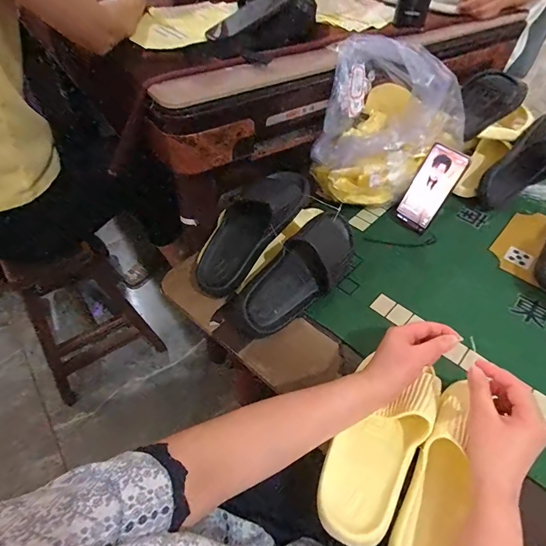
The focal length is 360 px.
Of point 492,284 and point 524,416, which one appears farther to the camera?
point 492,284

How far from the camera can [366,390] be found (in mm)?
424

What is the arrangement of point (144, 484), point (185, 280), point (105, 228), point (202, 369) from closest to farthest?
point (144, 484) → point (185, 280) → point (202, 369) → point (105, 228)

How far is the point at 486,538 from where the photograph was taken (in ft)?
1.10

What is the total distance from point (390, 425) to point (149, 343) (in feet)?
2.73

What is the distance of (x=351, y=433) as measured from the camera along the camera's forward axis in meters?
0.45

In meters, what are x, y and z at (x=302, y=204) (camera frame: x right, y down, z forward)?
(0.052, -0.121, 0.645)

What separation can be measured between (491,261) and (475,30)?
1.767 ft

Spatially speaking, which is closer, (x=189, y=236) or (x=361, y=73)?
(x=361, y=73)

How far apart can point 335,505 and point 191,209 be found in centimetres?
104.3

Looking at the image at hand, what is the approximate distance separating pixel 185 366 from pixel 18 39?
2.794 feet

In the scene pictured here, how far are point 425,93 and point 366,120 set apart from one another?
0.572ft

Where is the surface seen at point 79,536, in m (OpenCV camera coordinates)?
(-0.133, 0.182, 0.251)

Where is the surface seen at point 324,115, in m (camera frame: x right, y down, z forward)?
(0.096, -0.292, 0.677)

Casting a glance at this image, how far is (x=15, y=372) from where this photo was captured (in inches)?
42.71

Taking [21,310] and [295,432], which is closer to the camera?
[295,432]

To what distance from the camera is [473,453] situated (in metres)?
0.38

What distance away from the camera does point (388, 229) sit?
0.74 metres

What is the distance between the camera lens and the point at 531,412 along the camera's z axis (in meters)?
0.37

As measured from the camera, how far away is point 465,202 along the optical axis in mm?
807

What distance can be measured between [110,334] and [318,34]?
90.6 centimetres

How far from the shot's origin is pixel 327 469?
421mm

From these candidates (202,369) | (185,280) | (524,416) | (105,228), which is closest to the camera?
(524,416)
